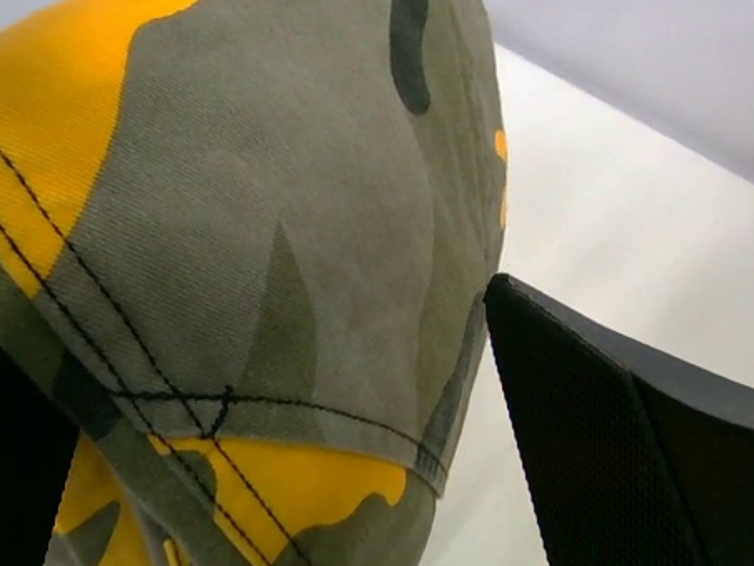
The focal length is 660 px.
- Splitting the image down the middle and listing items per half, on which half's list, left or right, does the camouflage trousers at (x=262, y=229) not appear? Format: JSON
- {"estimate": "right"}
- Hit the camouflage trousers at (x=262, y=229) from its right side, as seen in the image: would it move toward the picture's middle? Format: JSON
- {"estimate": "no"}
